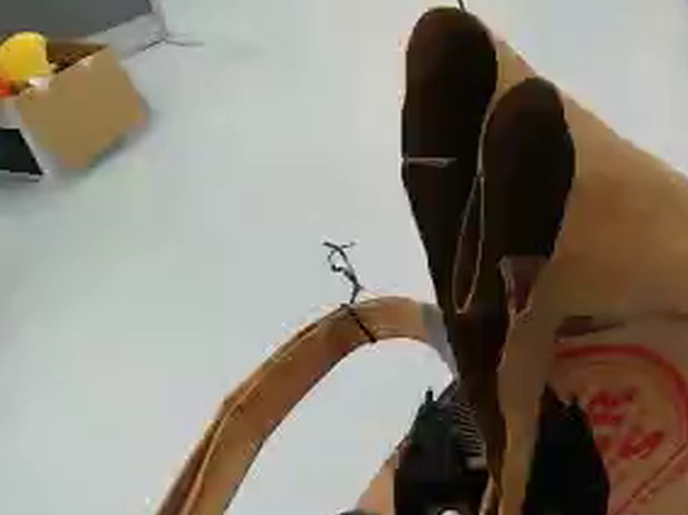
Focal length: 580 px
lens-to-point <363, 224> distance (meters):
1.81
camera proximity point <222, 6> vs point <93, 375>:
point <93, 375>
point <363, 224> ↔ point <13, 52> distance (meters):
1.11
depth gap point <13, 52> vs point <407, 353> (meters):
0.63
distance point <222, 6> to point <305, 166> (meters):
2.06
